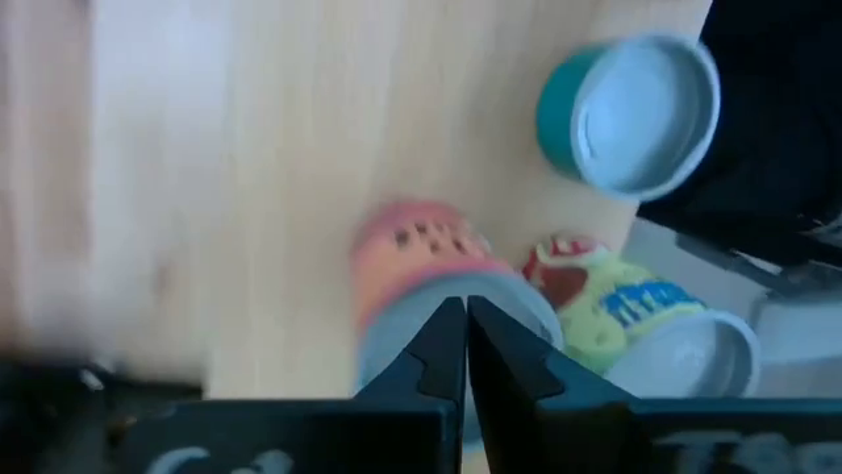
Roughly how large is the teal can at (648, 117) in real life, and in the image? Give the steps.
Actual size ≈ 7.3 cm
Edge pixels: (537, 117), (717, 117)
Size in the image = 717 − 537 = 180 px
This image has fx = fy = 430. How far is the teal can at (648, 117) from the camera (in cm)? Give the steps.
Depth = focal length × actual size ÷ size in the image = 430 × 7.3 ÷ 180 = 17.4 cm
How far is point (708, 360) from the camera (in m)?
0.156
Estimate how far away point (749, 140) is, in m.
0.593
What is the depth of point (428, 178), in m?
0.192
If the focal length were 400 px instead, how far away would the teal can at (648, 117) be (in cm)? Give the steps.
Depth = focal length × actual size ÷ size in the image = 400 × 7.3 ÷ 180 = 16.2 cm
